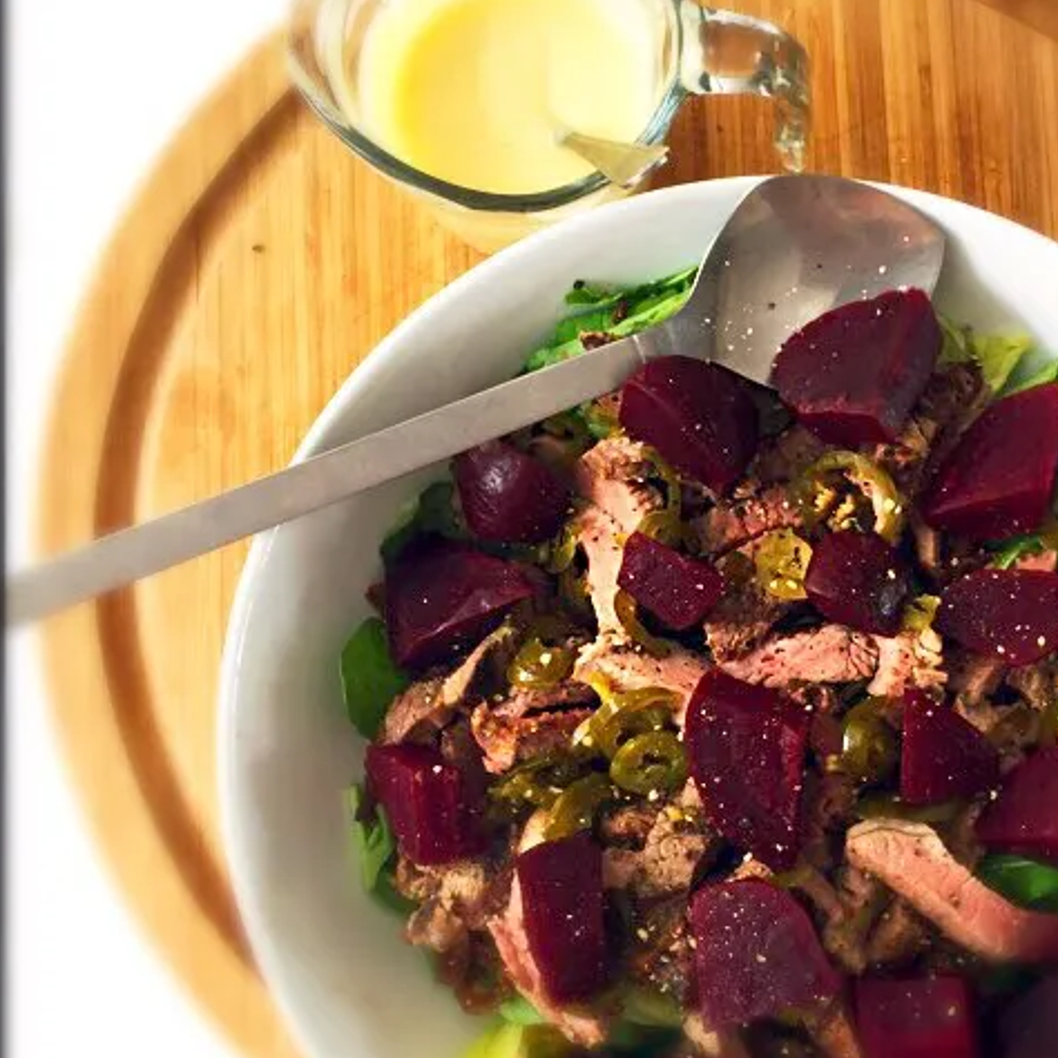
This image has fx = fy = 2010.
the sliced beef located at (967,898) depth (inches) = 16.5
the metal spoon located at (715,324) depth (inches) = 17.2
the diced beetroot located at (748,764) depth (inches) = 16.3
